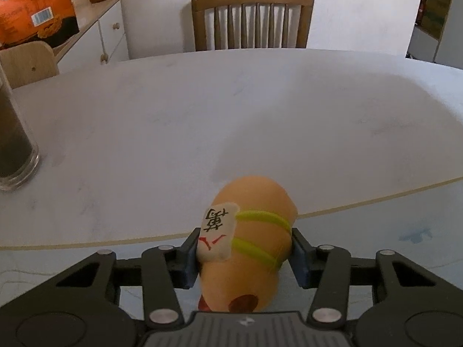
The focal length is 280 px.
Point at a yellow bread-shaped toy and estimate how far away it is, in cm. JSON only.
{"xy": [245, 238], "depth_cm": 11.3}
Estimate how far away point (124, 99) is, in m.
0.310
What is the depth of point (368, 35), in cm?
100.1
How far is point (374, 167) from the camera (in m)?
0.242
